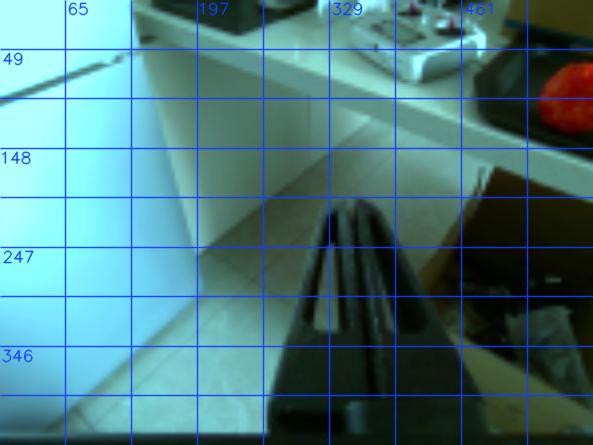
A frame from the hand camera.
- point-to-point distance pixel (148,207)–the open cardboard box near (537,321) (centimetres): 91.5
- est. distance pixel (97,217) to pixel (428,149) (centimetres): 150.4
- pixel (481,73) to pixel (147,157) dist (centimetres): 67.6
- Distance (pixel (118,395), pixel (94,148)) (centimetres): 67.8
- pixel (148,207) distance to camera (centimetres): 94.2
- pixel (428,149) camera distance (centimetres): 187.7
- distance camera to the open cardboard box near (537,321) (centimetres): 85.4
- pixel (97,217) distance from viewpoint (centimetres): 84.5
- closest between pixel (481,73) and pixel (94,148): pixel (481,73)
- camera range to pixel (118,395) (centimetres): 108.0
